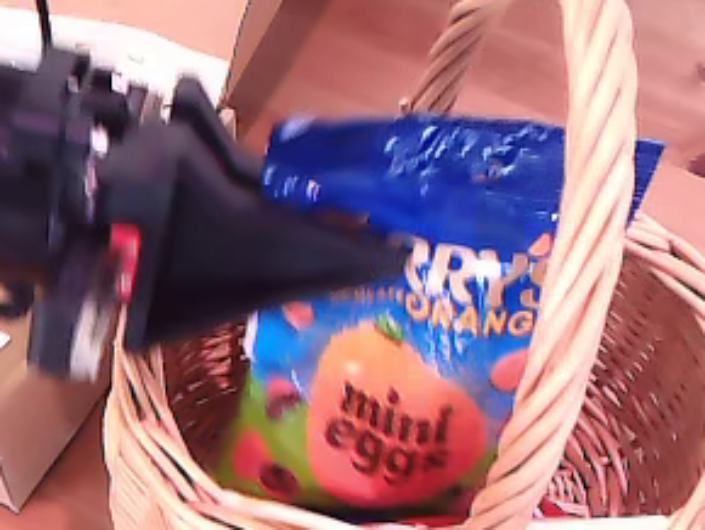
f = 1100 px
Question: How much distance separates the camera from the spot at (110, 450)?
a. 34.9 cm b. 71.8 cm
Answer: a

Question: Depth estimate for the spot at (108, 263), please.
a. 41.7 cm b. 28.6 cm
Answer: b

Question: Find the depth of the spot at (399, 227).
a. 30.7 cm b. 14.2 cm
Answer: a

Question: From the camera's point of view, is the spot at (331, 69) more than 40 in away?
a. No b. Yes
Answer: a

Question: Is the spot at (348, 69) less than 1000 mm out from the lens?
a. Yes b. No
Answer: a

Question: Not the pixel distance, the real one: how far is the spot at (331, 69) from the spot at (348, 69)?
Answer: 1.0 cm

